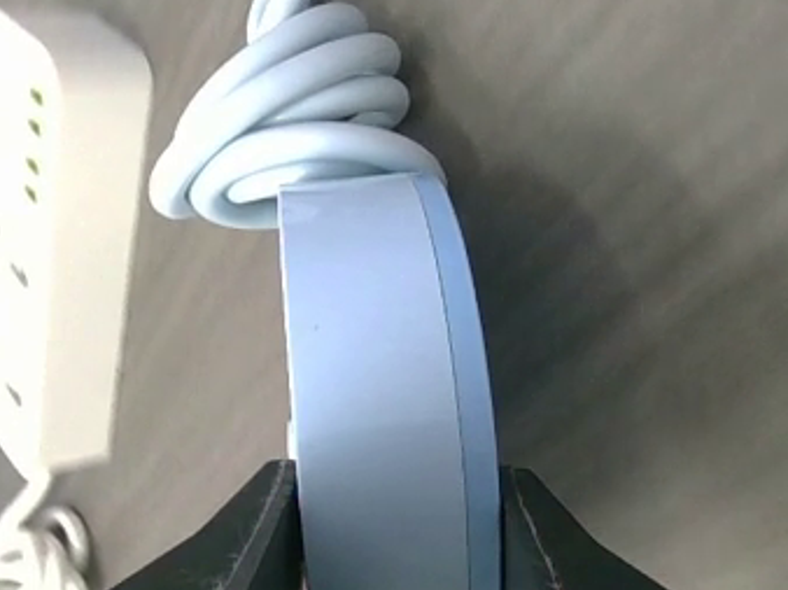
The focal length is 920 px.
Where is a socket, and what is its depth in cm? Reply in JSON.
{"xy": [64, 85], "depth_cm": 25.4}
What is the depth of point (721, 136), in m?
0.155
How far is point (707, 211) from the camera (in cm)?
16.0
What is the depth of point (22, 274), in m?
0.296
